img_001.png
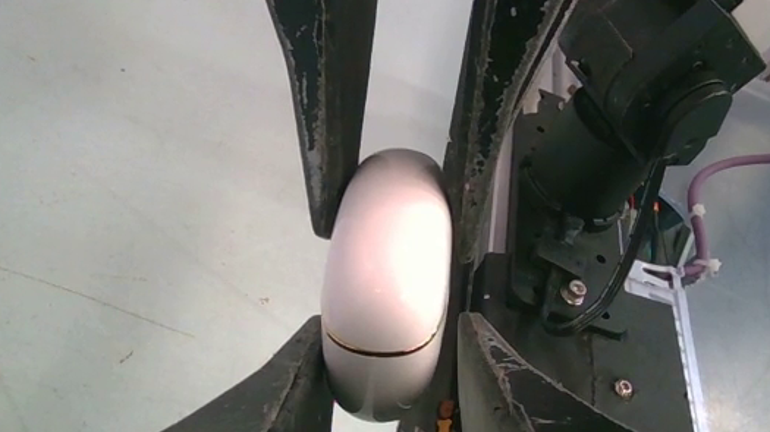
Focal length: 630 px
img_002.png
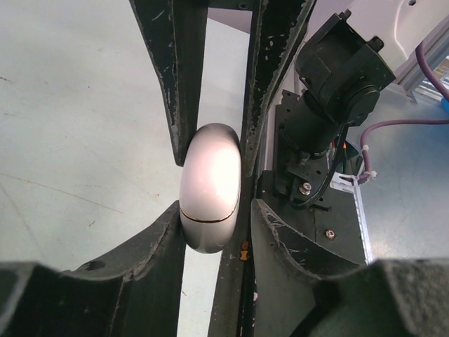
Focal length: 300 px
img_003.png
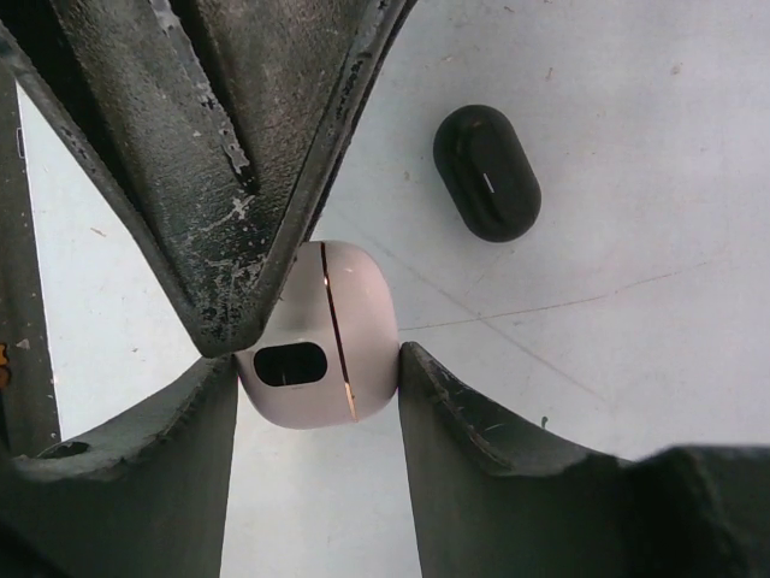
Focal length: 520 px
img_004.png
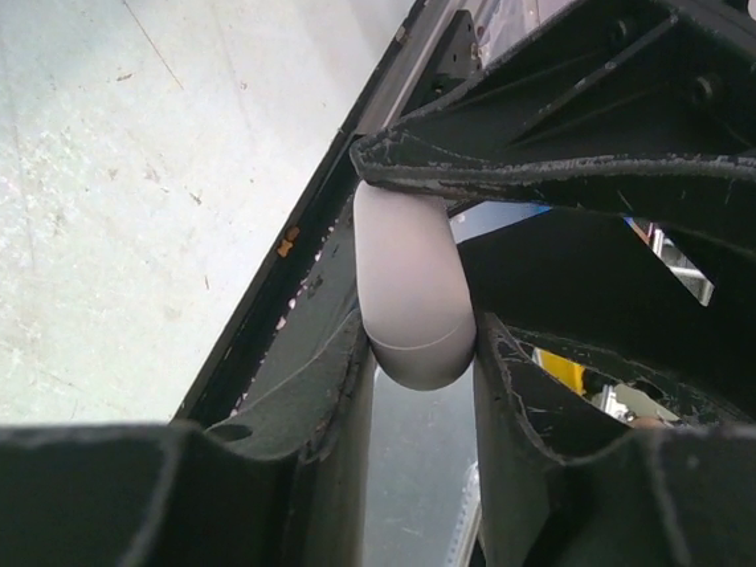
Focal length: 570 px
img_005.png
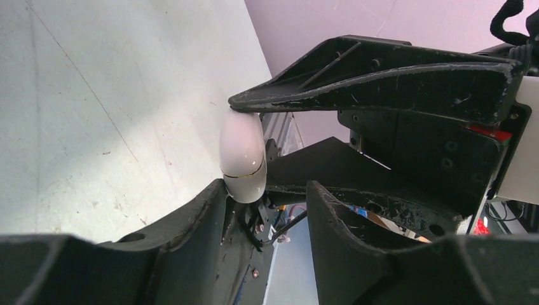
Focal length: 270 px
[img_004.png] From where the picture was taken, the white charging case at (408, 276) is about 12.0 cm away.
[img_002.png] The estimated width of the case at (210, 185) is 2.2 cm.
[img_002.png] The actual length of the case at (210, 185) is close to 5.3 cm.
